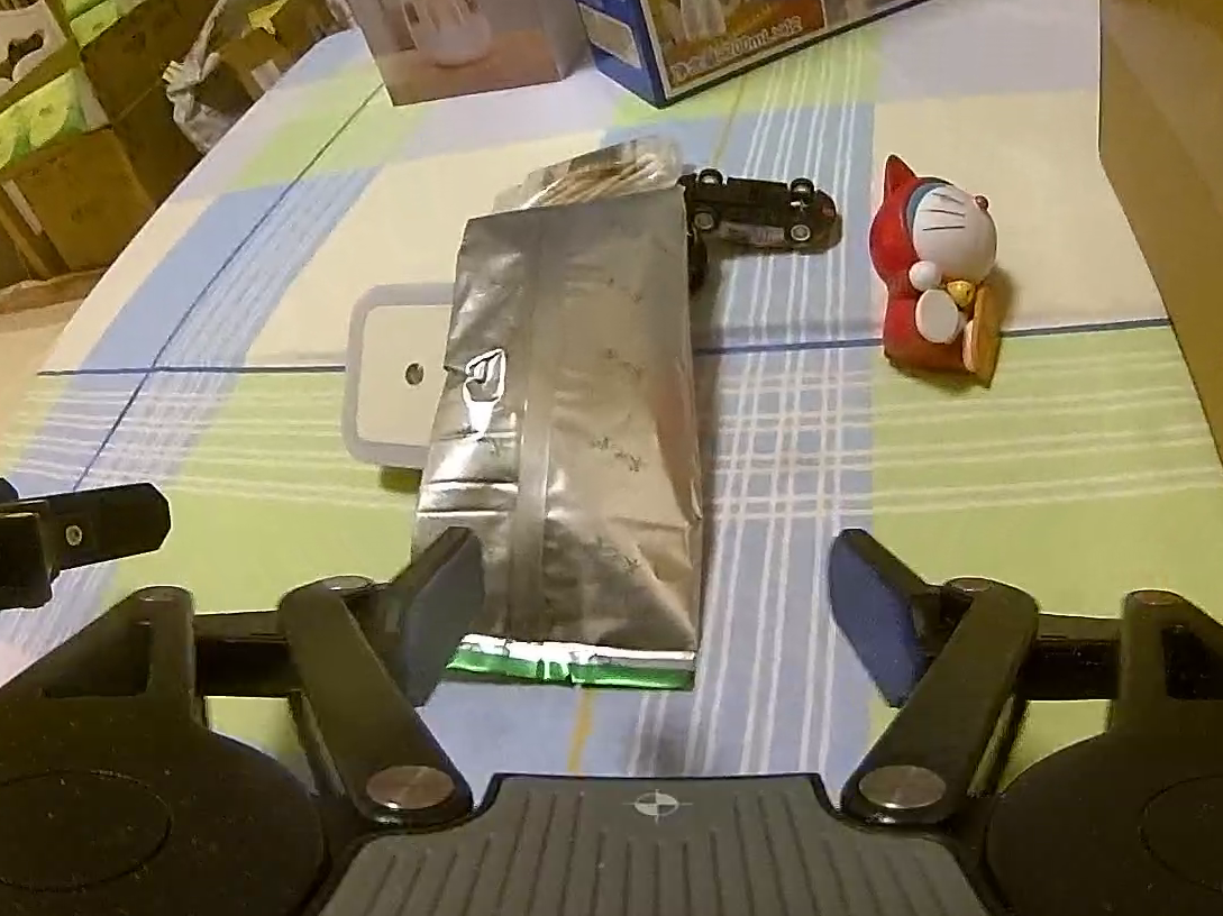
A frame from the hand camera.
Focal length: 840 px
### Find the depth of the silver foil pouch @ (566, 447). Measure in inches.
Approximately 9 in.

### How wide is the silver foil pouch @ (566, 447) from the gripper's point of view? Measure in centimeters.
Best guess: 8 cm.

